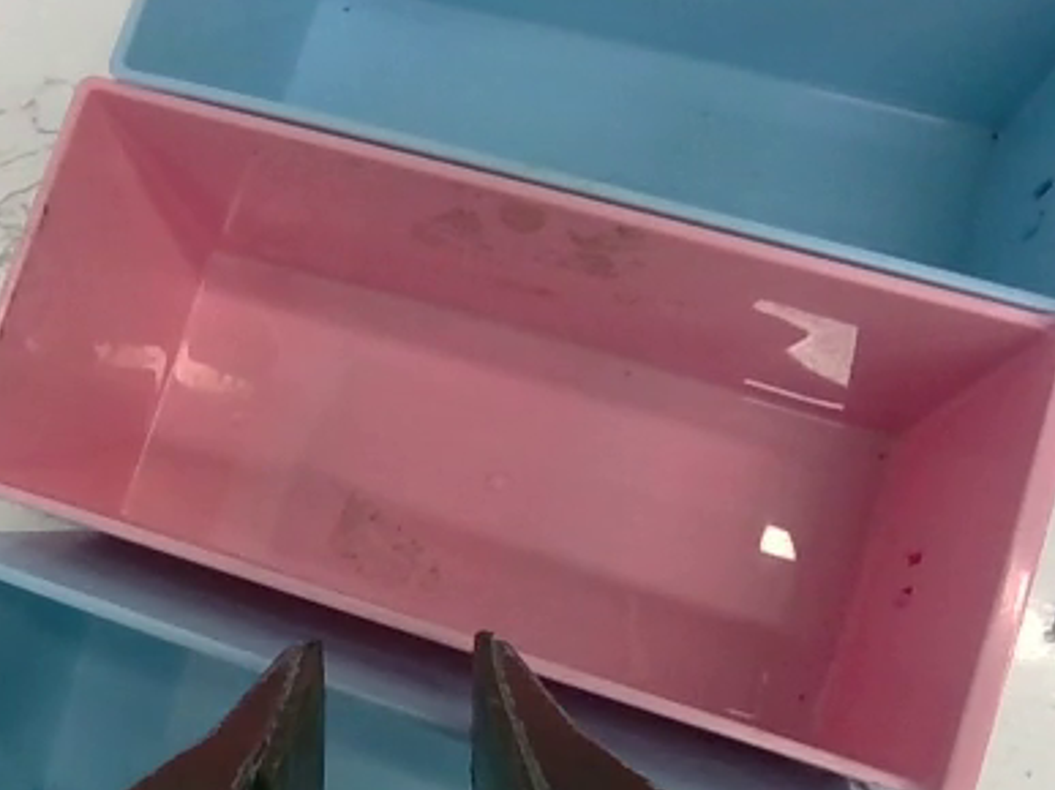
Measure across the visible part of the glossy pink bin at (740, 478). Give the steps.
Real size ≈ 16.6 cm
Opposite edges: (10, 278), (1033, 564)
Apparent size = √((1033 - 10)² + (564 - 278)²) = 1062 px
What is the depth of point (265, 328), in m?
0.244
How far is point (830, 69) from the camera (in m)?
0.228
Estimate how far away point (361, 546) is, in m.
0.234
